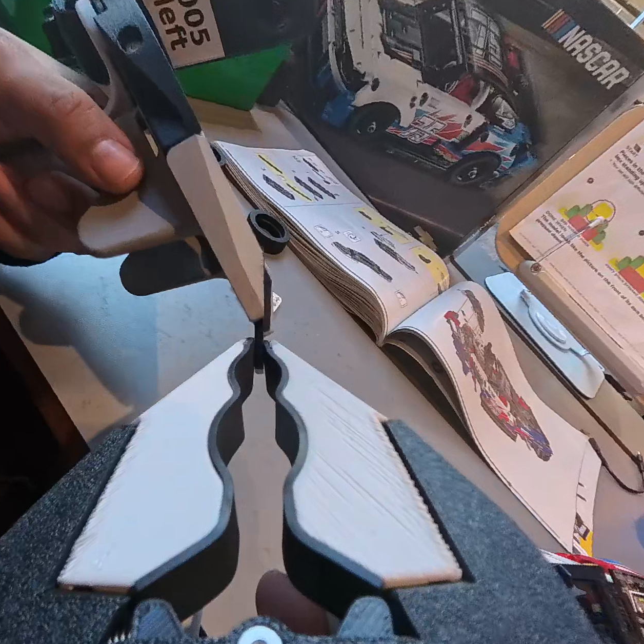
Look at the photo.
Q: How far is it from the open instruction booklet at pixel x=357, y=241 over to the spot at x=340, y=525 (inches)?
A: 15.2 in or so.
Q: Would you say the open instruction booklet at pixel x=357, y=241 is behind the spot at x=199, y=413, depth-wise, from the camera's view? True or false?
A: True
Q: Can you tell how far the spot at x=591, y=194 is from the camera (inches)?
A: About 23.2 in.
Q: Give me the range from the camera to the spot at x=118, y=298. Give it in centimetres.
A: I'd say 24.5 cm.
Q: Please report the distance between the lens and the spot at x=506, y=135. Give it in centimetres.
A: Maybe 51.9 cm.
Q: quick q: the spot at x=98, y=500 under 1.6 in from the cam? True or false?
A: False
